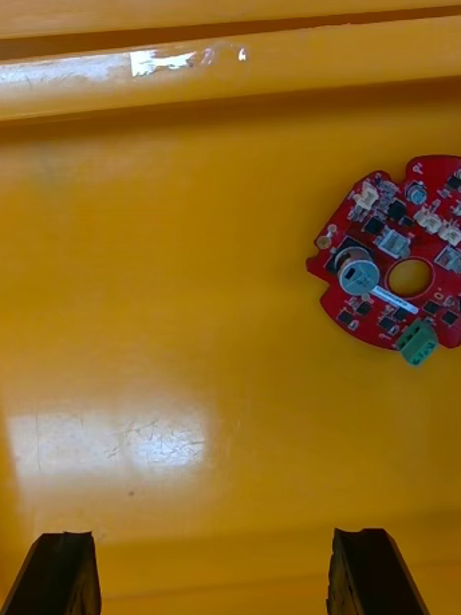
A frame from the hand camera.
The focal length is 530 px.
Q: camera to the surface at 374,180 distance pls
Reply in plain English.
A: Approximately 20.7 centimeters.
Q: So how far is the surface at 374,180 from the round red circuit board at 421,271? Reply in plain English.
A: Roughly 5.0 centimeters in a straight line.
Q: How far is the round red circuit board at 421,271 from where the picture was taken? Reply in plain English.
A: 23.2 centimeters.
